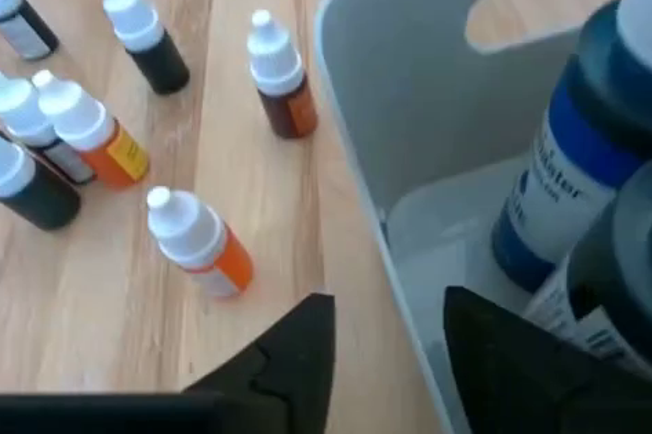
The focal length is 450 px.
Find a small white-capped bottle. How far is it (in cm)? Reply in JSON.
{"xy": [200, 244], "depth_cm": 12.1}
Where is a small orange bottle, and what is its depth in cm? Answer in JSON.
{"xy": [90, 130], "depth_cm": 14.9}
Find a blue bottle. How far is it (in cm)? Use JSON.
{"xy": [636, 108], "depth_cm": 6.8}
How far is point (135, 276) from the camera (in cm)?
15.4
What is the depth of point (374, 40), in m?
0.105
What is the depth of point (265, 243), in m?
0.155
